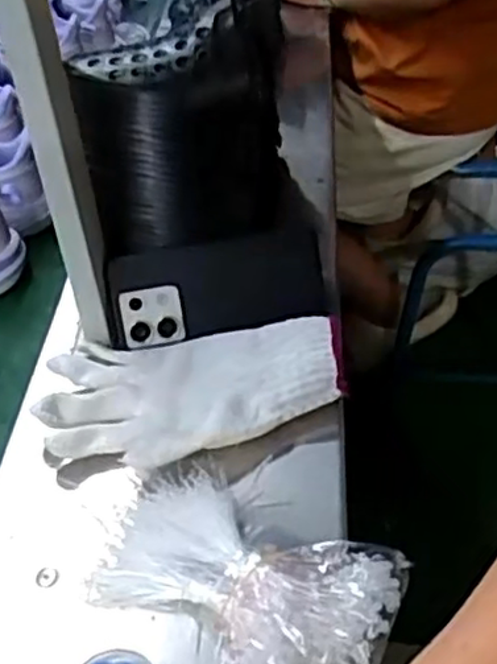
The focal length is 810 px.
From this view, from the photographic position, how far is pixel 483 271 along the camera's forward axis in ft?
5.50

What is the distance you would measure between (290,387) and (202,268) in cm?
12.4

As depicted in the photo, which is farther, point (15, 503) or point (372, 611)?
point (15, 503)

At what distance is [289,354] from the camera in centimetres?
56.9

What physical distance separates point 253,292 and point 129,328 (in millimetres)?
100

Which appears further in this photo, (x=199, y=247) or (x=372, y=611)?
(x=199, y=247)

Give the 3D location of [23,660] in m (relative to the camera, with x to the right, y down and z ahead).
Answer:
(-0.127, 0.184, 0.463)

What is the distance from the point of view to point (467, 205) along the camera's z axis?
158.2 cm

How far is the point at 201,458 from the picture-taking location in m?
0.55

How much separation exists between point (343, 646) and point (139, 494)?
0.520 ft

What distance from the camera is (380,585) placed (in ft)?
1.47

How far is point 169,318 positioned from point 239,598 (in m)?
0.23

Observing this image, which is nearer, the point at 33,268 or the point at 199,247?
the point at 199,247

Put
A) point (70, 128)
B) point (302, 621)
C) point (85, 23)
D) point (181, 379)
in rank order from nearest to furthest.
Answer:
point (302, 621), point (70, 128), point (181, 379), point (85, 23)

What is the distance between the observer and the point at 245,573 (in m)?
0.46

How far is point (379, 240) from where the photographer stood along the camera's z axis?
1.46m

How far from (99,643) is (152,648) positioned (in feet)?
0.10

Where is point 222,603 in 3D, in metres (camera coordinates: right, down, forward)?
(-0.015, 0.149, 0.454)

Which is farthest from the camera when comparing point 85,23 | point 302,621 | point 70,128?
point 85,23

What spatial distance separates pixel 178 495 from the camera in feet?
1.67

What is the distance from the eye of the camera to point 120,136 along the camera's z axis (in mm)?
593

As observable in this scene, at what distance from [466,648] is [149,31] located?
3.450ft

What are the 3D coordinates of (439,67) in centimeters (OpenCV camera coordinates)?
(23.6, -32.6, 99.7)
